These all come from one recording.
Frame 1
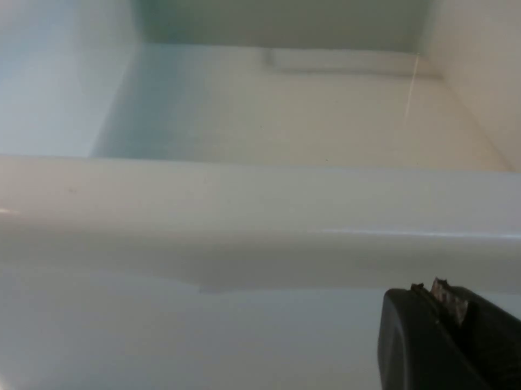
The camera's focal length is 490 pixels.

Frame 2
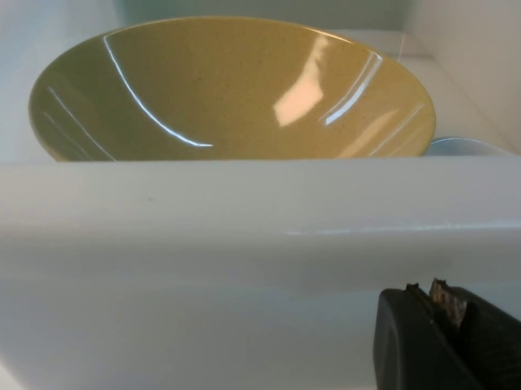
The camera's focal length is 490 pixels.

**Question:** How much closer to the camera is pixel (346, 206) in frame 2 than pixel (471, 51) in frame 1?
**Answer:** 37.6 centimetres

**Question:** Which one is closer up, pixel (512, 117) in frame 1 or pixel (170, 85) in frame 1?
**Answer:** pixel (512, 117) in frame 1

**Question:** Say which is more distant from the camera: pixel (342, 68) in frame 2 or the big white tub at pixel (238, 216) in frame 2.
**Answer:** pixel (342, 68) in frame 2

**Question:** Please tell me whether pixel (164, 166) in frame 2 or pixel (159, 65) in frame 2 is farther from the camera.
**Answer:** pixel (159, 65) in frame 2

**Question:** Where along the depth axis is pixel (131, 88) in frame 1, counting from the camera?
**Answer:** 47.5 centimetres

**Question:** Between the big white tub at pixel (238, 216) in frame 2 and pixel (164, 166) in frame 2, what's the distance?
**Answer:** 2.3 centimetres

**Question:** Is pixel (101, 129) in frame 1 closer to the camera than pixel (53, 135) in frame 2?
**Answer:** no

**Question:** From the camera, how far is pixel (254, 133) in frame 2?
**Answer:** 36.2 centimetres

